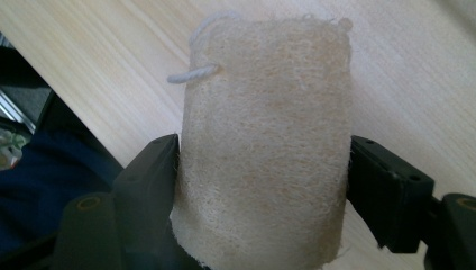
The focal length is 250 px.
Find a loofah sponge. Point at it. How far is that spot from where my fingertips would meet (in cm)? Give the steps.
Where the fingertips would meet: at (256, 149), depth ≈ 11.2 cm
Loofah sponge: at (264, 146), depth ≈ 6.0 cm
Forward = object depth - fingertip depth = 6.0 - 11.2 = -5.2 cm
Right of the fingertips ≈ -0.2 cm
Down from the fingertips ≈ -0.4 cm
Straight-line distance = √(forward² + right² + down²) = √((-5.2)² + (-0.2)² + (-0.4)²) = 5.2 cm
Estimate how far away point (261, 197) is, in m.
0.061
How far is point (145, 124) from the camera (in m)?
0.153
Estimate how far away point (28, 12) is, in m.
0.161
